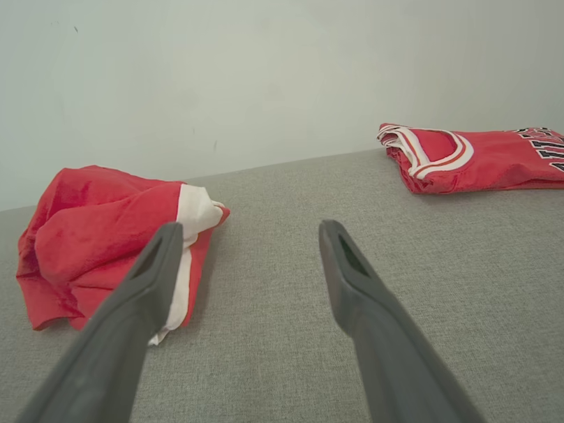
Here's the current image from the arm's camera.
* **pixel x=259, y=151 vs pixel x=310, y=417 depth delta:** 49 cm
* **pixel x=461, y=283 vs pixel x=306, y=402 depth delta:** 5 cm
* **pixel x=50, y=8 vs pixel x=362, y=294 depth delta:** 47 cm
